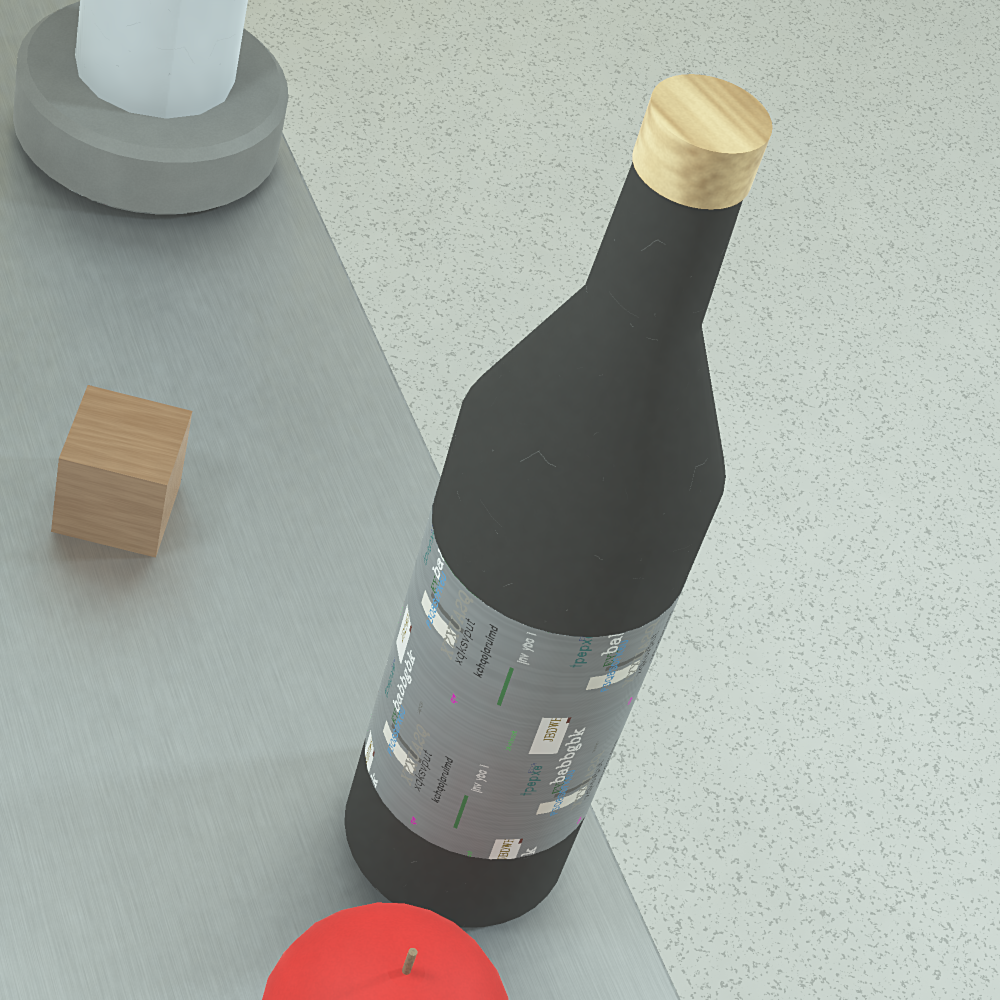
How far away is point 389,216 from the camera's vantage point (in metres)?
1.977

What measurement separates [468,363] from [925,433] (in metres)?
0.415

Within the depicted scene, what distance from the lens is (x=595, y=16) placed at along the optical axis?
7.455ft

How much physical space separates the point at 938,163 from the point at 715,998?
1052 mm

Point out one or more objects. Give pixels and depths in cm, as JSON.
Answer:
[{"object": "bottle", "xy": [559, 541], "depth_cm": 57.2}]

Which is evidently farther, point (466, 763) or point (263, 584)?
point (263, 584)

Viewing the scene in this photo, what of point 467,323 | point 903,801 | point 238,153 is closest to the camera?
point 238,153

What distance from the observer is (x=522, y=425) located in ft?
1.868

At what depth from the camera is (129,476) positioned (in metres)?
0.754

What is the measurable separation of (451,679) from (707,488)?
98 millimetres

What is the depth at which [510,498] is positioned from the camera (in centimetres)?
57.4

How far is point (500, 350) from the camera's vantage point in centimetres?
188.6

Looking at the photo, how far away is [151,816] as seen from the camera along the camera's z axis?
70.8 cm

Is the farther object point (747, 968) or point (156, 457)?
point (747, 968)

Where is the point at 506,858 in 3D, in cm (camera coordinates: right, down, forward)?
(0.2, 11.2, 67.7)

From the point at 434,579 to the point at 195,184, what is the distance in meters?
0.339

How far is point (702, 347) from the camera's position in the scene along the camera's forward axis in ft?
1.856

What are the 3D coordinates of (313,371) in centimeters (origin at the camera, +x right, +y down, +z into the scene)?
(-7.4, -5.1, 86.5)
